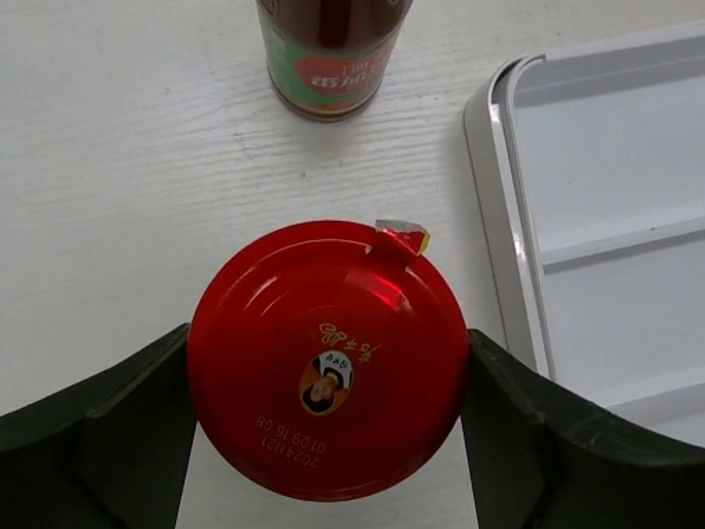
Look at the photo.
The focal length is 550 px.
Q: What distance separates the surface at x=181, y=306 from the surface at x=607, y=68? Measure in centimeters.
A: That's roughly 22.0 centimeters.
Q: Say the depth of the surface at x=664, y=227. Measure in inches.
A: Maybe 10.3 inches.
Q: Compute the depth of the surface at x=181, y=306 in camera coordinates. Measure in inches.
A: Estimated at 9.9 inches.
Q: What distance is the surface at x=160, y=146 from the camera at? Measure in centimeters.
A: Approximately 25.1 centimeters.
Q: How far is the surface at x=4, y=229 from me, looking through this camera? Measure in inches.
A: It's roughly 9.7 inches from the lens.
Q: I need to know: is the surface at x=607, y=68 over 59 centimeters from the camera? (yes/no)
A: No.
